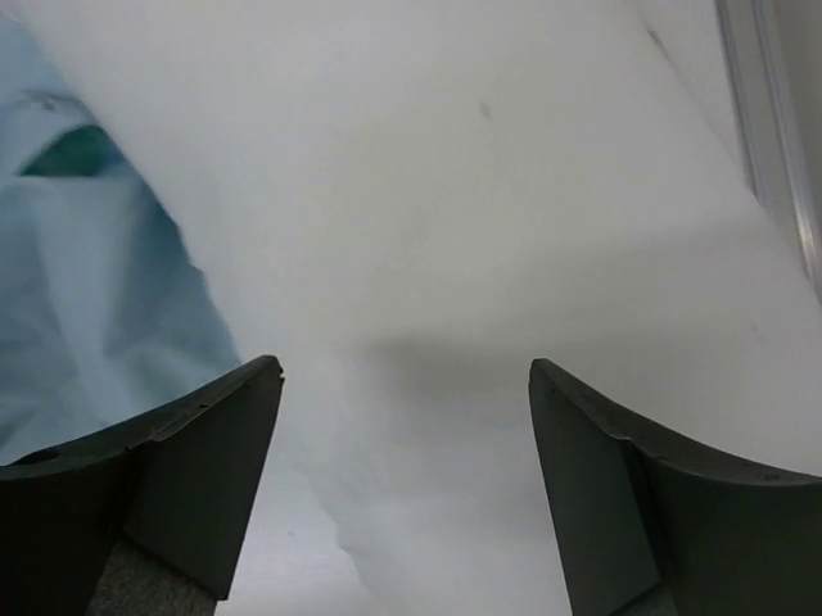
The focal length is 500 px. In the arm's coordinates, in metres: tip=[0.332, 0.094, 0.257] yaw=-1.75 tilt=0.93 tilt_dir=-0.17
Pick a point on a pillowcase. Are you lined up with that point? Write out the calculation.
Pillowcase: at (90, 308)
Going straight down, the gripper lands at: (422, 349)
Error right in the image ~ -0.252 m
Error up in the image ~ 0.030 m
Image right, in the arm's axes = (cos(yaw), sin(yaw)) = (cos(-1.75), sin(-1.75)) = (-0.178, -0.984)
Image up, in the arm's axes = (-sin(yaw), cos(yaw)) = (0.984, -0.178)
Move = error right * image right + error up * image up = -0.252 * (-0.178, -0.984) + 0.030 * (0.984, -0.178) = (0.074, 0.243) m
Goal = tip + move = (0.332, 0.094) + (0.074, 0.243) = (0.406, 0.337) m
Length of the move = sqrt(0.074**2 + 0.243**2) = 0.254 m
Lined up (within 0.02 m)? 0.254 >= 0.02, so no
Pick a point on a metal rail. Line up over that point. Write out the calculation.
Metal rail: at (772, 130)
Going straight down, the gripper lands at: (422, 349)
Error right in the image ~ 0.293 m
Error up in the image ~ 0.184 m
Image right, in the arm's axes = (cos(yaw), sin(yaw)) = (cos(-1.75), sin(-1.75)) = (-0.178, -0.984)
Image up, in the arm's axes = (-sin(yaw), cos(yaw)) = (0.984, -0.178)
Move = error right * image right + error up * image up = 0.293 * (-0.178, -0.984) + 0.184 * (0.984, -0.178) = (0.129, -0.321) m
Goal = tip + move = (0.332, 0.094) + (0.129, -0.321) = (0.461, -0.227) m
Length of the move = sqrt(0.129**2 + (-0.321)**2) = 0.346 m
Lined up to begin with (within 0.02 m)? 0.346 >= 0.02, so no
